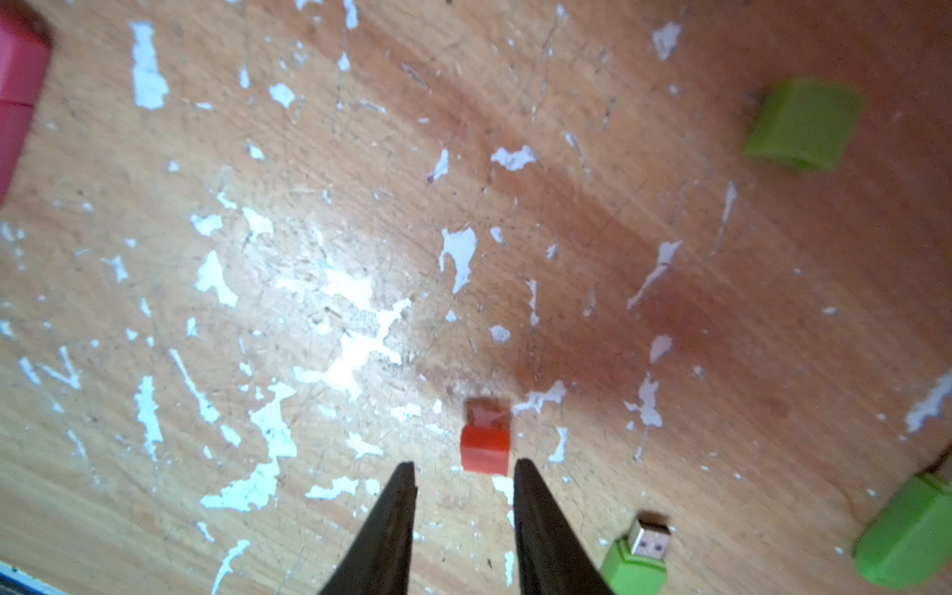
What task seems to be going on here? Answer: Picking up a small red block
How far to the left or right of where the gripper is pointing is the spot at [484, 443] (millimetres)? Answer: Right by 5 millimeters
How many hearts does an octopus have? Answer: An octopus has three hearts.
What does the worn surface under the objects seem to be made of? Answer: It seems to be made of wood with a worn finish.
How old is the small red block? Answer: Can't tell from the photo.
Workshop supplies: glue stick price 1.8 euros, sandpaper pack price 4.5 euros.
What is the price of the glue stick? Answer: The glue stick costs 1.8 euros.
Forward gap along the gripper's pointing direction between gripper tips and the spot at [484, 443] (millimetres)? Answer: About 16 millimeters
